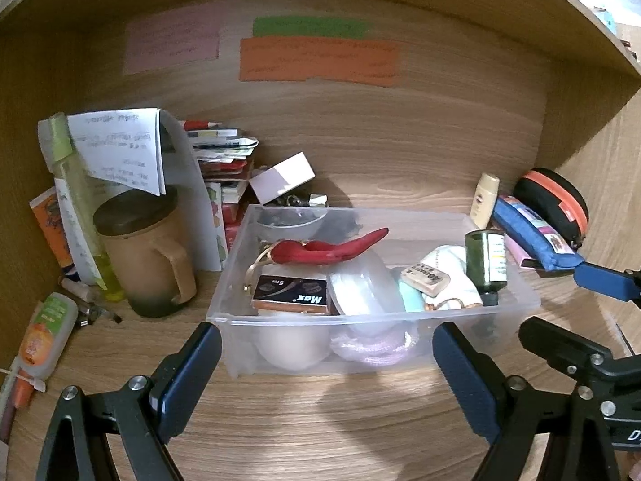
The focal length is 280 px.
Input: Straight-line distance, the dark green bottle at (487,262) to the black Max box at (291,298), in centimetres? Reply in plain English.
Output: Going straight from the dark green bottle at (487,262) to the black Max box at (291,298) covers 16.3 cm.
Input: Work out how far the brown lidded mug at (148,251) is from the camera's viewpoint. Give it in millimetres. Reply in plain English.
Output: Measured from the camera, the brown lidded mug at (148,251) is 190 mm away.
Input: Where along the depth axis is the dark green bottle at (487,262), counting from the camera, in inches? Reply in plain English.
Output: The distance from the camera to the dark green bottle at (487,262) is 8.1 in.
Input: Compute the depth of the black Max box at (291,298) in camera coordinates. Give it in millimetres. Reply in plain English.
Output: The black Max box at (291,298) lies at roughly 166 mm from the camera.
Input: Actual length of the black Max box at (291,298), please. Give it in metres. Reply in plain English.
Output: Taking its longest dimension, the black Max box at (291,298) measures about 0.047 m.
